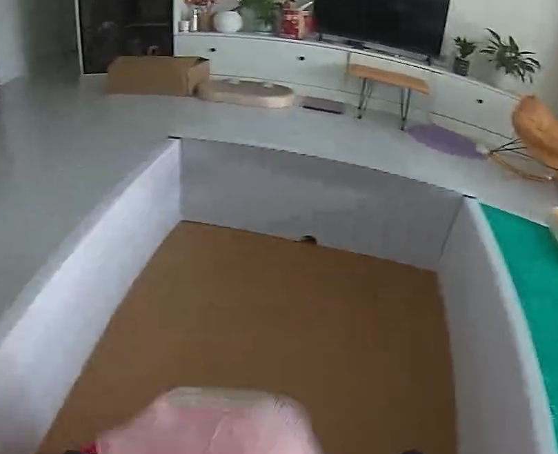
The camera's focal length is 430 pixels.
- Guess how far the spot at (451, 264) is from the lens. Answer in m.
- ~0.39 m
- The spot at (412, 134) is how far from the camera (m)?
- ~2.43 m
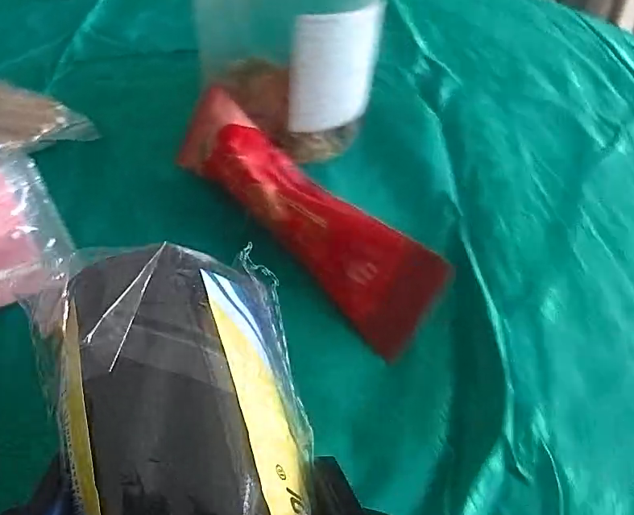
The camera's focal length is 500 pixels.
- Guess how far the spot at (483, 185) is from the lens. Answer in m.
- ~0.24 m
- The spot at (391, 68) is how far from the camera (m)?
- ~0.30 m
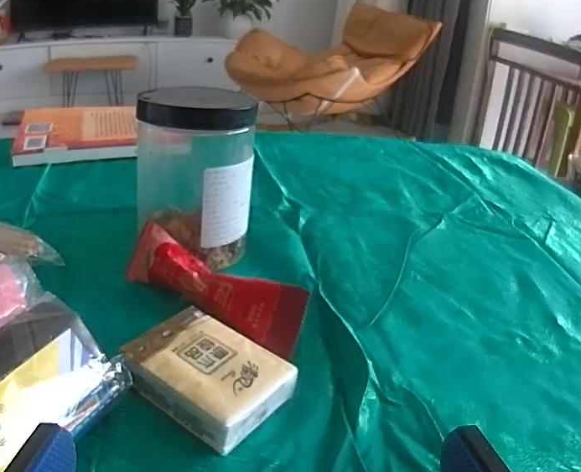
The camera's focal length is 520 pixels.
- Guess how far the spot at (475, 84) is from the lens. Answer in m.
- ~2.37 m
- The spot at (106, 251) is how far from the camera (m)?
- ~0.37 m
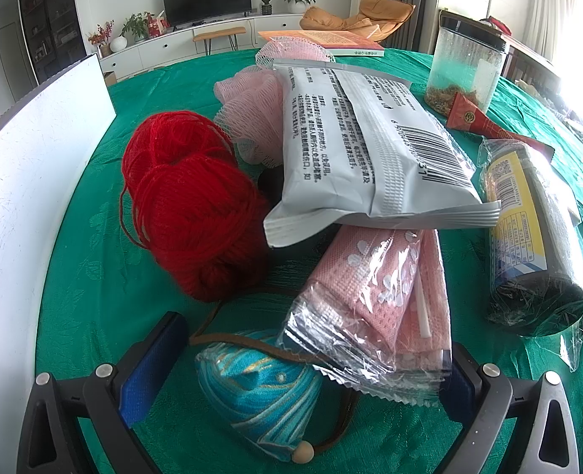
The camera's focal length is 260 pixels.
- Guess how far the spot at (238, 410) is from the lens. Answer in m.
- ~0.06 m
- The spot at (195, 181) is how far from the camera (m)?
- ~0.09 m
